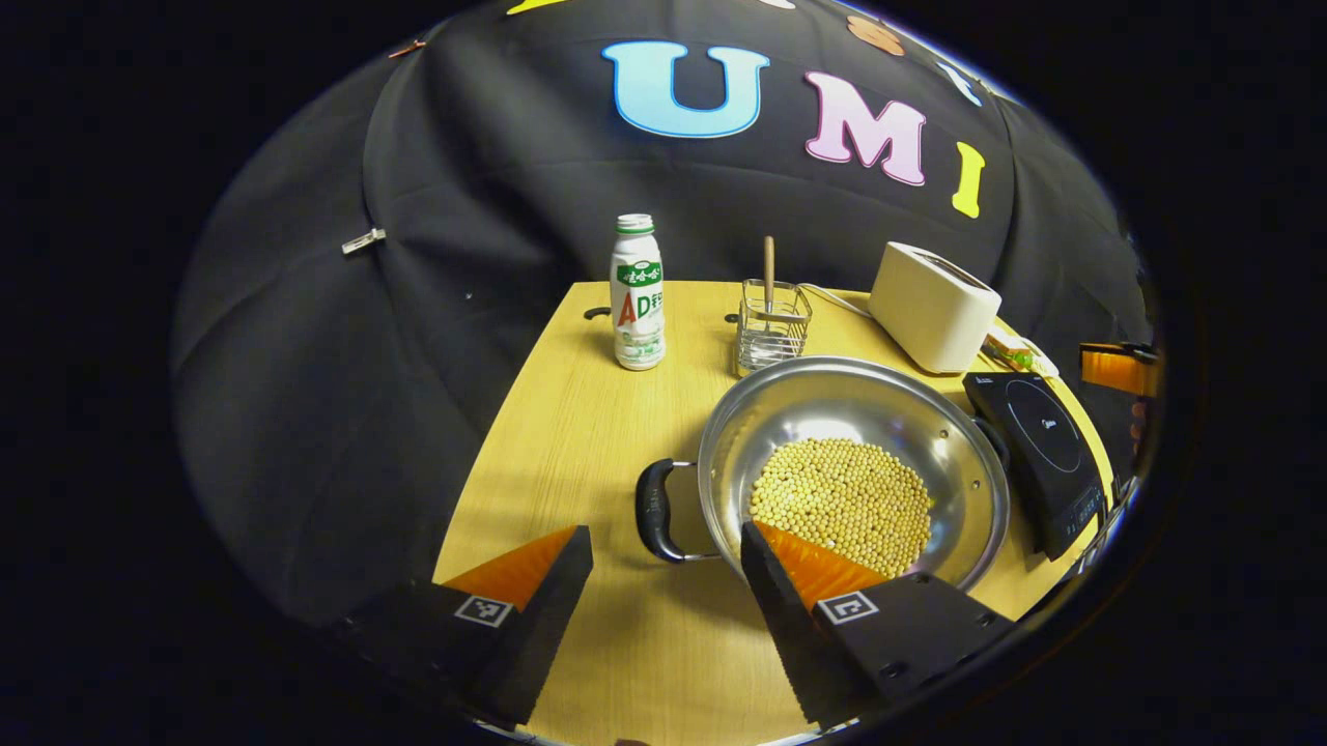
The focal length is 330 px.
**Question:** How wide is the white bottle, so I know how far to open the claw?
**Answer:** ~2.1in

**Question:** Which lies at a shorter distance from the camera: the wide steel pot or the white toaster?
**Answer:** The wide steel pot

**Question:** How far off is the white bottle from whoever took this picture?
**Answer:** ~12.4in

